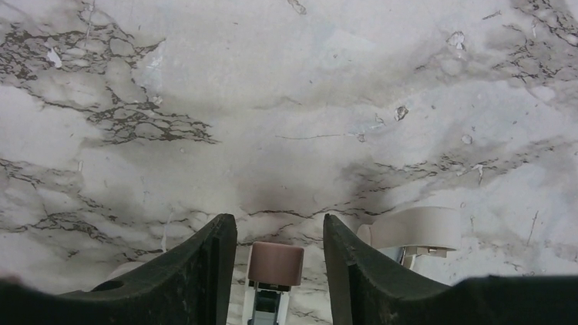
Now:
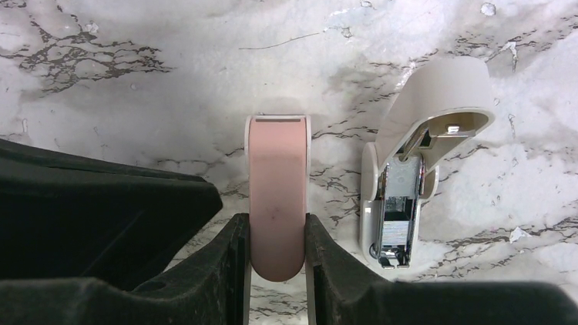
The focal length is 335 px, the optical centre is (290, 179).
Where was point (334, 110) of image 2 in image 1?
[341, 193]
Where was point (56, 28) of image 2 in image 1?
[126, 95]
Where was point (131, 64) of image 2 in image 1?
[184, 132]
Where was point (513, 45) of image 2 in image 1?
[481, 167]
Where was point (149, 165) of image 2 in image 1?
[183, 213]
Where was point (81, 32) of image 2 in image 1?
[147, 101]
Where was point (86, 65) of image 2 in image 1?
[145, 127]
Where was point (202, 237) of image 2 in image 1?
hidden
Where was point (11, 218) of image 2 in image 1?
moved
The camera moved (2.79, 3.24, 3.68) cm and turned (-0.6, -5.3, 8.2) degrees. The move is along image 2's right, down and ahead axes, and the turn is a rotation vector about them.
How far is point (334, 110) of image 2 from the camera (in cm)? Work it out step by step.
Match in image 1: (341, 193)
Lens distortion: small
Without the rotation = (341, 193) rotated by (0.6, 5.3, -8.2) degrees = (374, 180)
Parallax in y = 180 − 110 = 70 px
Pixels from centre = 180 − 179 = 1 px
Depth = (focal length × move down − pixels from centre × move ahead) ÷ parallax = (335 × 3.24 − 1 × 3.68) ÷ 70 = (1085.4 − 3.68) ÷ 70 = 1081.72 ÷ 70 = 15.5 cm
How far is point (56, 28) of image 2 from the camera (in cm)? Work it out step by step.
Match in image 1: (126, 95)
Lens distortion: small
Without the rotation = (126, 95) rotated by (0.6, 5.3, -8.2) degrees = (152, 116)
Parallax in x = 152 − 56 = 96 px
Pixels from centre = 152 − 290 = -138 px
Depth = (focal length × move right − pixels from centre × move ahead) ÷ parallax = (335 × 2.79 − (-138) × 3.68) ÷ 96 = (934.65 − (-507.84)) ÷ 96 = 1442.49 ÷ 96 = 15.0 cm
